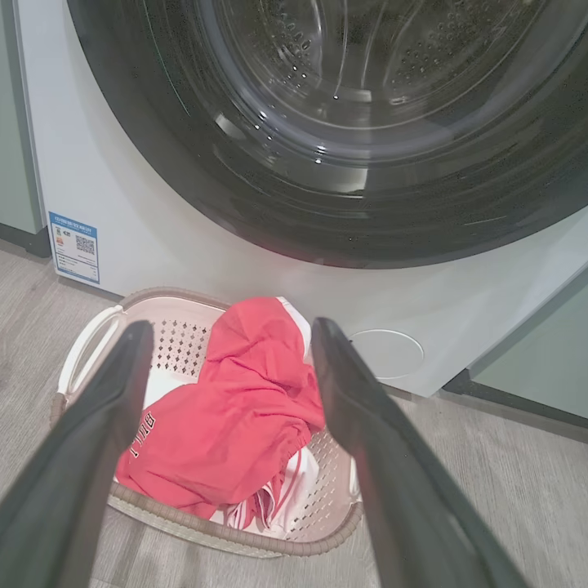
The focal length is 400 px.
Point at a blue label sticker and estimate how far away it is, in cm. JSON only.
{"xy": [76, 251], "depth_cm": 58.2}
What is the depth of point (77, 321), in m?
0.622
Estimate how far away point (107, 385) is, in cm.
8.5
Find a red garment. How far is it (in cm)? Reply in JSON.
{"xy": [224, 429], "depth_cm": 42.5}
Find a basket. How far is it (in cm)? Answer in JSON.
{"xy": [181, 313], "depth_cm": 50.9}
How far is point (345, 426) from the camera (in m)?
0.082
